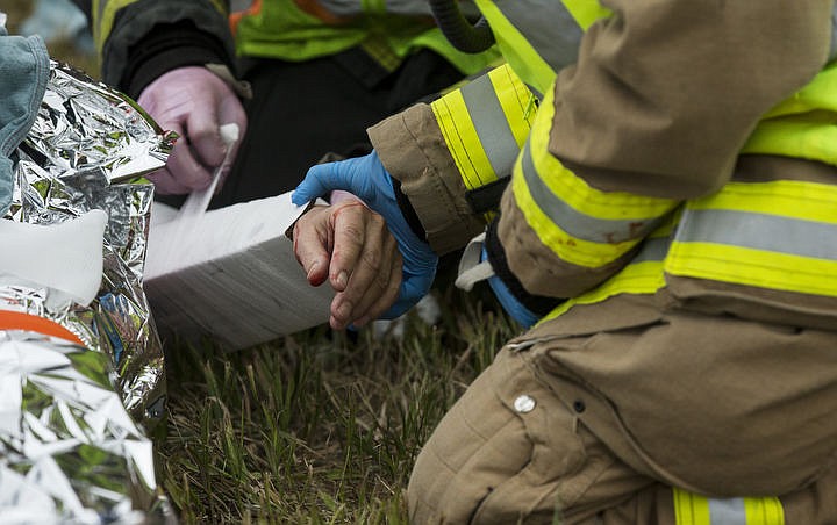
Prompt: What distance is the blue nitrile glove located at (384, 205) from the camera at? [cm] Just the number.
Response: 159

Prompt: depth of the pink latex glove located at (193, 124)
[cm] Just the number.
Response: 175

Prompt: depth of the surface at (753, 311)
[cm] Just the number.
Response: 124

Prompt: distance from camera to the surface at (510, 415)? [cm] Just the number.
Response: 134

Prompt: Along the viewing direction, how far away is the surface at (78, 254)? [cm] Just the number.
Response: 133

